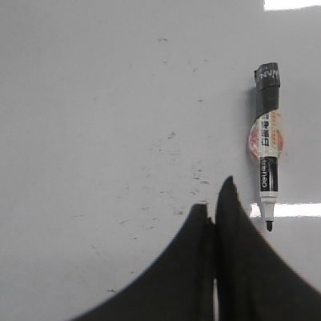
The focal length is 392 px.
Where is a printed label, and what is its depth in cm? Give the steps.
Position in the image: (266, 147)
Edges: (267, 113), (268, 155)
Size in the image = √((268 - 267)² + (155 - 113)²) = 42 px
Actual size ≈ 3.4 cm
Distance = focal length · actual size / size in the image = 392 · 3.4 / 42 = 31.7 cm
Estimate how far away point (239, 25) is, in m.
0.367
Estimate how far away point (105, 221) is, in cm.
32.5
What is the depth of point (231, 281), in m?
0.088
